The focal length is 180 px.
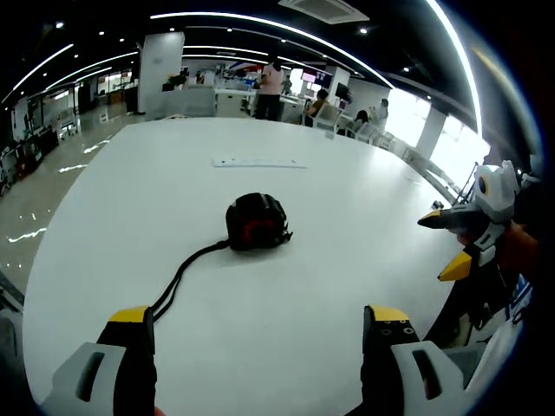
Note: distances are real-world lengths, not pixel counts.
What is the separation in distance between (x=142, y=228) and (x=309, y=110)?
12.216ft

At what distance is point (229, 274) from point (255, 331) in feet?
0.292

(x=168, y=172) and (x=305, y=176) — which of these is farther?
(x=305, y=176)

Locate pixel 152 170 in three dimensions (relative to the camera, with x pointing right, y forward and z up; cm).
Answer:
(-29.7, 39.8, 12.9)

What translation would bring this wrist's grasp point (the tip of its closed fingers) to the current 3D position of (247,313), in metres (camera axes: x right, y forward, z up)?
(-0.028, 0.097, -0.060)

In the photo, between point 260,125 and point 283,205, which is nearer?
point 283,205

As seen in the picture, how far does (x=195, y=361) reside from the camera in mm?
151

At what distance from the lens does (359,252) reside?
33.1 centimetres

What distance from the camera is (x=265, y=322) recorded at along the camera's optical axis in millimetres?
208

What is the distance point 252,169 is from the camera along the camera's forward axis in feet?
1.582

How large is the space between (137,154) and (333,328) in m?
0.658

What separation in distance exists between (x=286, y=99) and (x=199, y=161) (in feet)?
12.753

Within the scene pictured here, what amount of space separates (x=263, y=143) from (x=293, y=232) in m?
0.450

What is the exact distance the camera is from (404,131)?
359.1 cm

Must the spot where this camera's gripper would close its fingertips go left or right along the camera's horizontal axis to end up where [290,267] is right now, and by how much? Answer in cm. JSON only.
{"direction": "right", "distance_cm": 3.2}

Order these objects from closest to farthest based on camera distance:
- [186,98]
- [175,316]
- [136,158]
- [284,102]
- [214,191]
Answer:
[175,316], [214,191], [136,158], [186,98], [284,102]

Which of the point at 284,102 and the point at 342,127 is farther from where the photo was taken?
the point at 342,127

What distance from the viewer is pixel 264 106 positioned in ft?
8.894

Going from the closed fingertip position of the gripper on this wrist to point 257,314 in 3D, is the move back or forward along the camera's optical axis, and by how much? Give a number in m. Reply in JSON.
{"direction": "forward", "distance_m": 0.099}

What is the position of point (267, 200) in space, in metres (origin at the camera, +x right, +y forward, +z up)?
(0.001, 0.253, 0.027)

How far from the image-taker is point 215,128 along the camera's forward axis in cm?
70.0

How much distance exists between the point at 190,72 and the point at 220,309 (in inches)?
250.28

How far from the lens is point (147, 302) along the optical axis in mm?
186

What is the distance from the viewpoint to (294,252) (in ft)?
0.991

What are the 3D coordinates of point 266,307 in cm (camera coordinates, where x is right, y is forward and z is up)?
(0.0, 22.4, -11.5)

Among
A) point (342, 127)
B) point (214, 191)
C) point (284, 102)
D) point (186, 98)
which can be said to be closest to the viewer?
point (214, 191)

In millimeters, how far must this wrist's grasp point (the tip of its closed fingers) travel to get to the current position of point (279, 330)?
119
